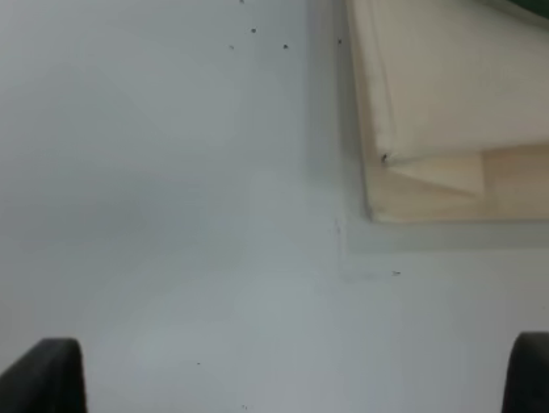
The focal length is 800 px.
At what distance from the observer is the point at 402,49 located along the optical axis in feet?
1.364

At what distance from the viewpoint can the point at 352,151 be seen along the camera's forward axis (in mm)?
419

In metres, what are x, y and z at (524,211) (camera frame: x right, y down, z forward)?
(0.127, 0.002, 0.411)

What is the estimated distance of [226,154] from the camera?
0.418 m

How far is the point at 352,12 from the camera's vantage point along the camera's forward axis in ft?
1.410

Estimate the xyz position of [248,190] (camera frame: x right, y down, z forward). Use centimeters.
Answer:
(-1.3, -0.8, 40.8)

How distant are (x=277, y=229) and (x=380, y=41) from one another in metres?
0.113

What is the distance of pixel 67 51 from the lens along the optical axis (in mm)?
448

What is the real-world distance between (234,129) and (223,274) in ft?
0.274

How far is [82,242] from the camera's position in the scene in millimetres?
393

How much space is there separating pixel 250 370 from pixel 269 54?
0.180 meters

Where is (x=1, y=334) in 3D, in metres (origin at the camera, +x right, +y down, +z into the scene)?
(-0.126, 0.059, 0.370)

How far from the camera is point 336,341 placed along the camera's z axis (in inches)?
14.65

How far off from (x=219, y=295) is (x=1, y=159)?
0.450ft

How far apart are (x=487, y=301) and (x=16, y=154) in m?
0.249

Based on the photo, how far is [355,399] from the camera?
360 mm

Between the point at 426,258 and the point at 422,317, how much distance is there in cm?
3.1

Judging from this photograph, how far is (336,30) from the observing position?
1.496 ft
